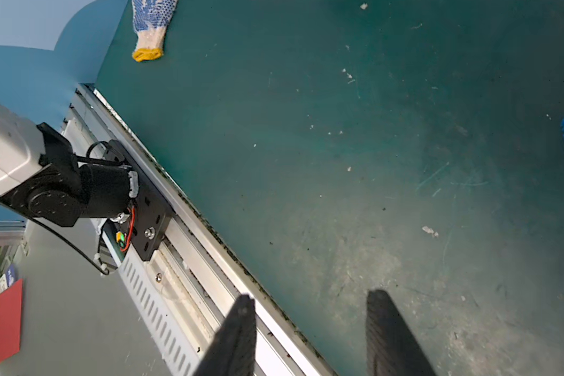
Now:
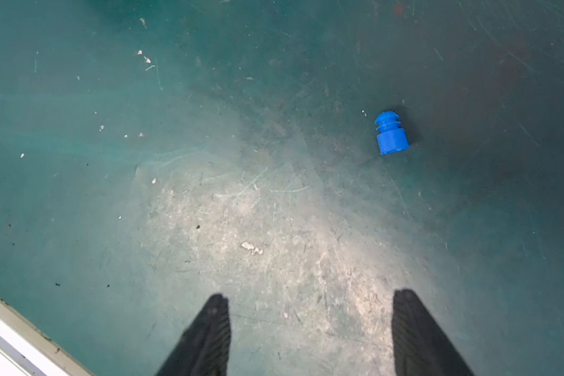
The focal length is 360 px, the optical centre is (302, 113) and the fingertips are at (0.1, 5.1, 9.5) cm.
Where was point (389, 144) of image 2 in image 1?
out of view
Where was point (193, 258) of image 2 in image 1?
[378, 235]
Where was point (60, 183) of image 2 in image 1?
[279, 167]
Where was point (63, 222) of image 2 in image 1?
[279, 197]
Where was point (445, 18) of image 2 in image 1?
out of view
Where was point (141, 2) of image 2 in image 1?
[347, 33]
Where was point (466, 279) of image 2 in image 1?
out of view
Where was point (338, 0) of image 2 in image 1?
[521, 19]
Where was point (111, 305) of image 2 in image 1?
[309, 266]
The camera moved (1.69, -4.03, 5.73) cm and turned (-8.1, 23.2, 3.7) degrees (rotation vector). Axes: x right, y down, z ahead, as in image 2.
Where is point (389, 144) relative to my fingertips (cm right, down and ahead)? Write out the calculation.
Same point in image 1: out of view, so can't triangulate
Depth by eye ≈ 19.4 cm
Right of the camera = (x - centre x) × depth / focal length = (389 - 302) × 19.4 / 360 = 4.7 cm
Down from the camera = (y - centre y) × depth / focal length = (144 - 113) × 19.4 / 360 = 1.7 cm
From the fingertips = (right, down, depth) - fingertips = (4.7, 1.7, 19.4) - (0.1, 5.1, 9.5) = (4.6, -3.4, 9.9) cm
Between the fingers? no
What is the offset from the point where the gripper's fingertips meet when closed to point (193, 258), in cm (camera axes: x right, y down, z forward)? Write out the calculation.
Same point in image 1: (378, 235)
Lens distortion: small
Corrected for the turn = (378, 235) rotated by (8.1, -23.2, -3.7) degrees = (236, 179)
Disparity in y = 179 - 258 = -79 px
Pixels from centre = 179 - 113 = 66 px
Depth = (focal length × move down - pixels from centre × move ahead) / disparity = (360 × (-4.03) - 66 × 5.73) / (-79) = (-1450.8 - 378.18) / (-79) = -1828.98 / (-79) = 23.2 cm
Right of the camera ≈ -7.0 cm
Down from the camera ≈ 8.7 cm
From the fingertips = (right, down, depth) - fingertips = (-7.0, 8.7, 23.2) - (0.1, 5.1, 9.5) = (-7.1, 3.6, 13.7) cm
Between the fingers? no
